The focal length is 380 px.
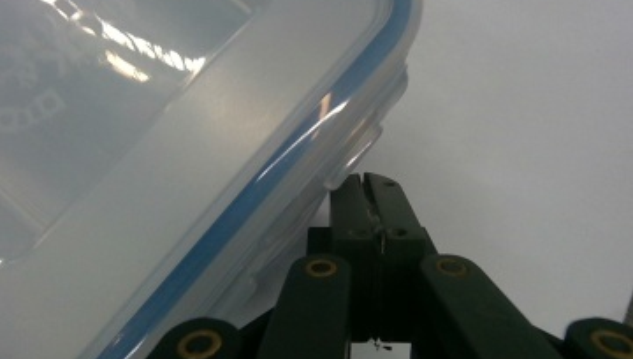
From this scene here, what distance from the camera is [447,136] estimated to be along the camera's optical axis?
17.1 cm

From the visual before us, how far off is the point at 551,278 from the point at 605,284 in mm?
24

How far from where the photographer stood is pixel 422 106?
0.572 ft

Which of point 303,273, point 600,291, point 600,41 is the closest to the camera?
point 303,273

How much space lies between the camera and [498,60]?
179mm

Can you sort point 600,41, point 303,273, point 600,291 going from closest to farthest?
1. point 303,273
2. point 600,291
3. point 600,41

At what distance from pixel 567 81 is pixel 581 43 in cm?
2.2

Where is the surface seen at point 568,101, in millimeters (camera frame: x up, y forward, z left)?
(37, 175, -119)

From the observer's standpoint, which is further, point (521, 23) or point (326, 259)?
point (521, 23)

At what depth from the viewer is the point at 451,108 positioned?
0.17m

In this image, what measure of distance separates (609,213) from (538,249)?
0.04 m

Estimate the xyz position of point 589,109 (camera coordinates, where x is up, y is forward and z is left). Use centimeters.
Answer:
(3.3, 17.4, -12.8)

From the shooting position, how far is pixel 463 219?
164mm

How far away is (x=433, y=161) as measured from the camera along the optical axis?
0.554ft

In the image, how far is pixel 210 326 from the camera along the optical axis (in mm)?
61

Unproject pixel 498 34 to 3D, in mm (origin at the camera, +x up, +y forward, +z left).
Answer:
(70, 181, -88)

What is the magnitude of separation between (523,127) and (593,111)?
3.6cm

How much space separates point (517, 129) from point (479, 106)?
0.067ft

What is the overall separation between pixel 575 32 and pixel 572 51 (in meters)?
0.01

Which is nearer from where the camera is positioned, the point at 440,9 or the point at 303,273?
the point at 303,273

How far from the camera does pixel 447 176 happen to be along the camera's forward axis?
6.60 inches

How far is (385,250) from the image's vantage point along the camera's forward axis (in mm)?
81

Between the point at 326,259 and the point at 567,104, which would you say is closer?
the point at 326,259
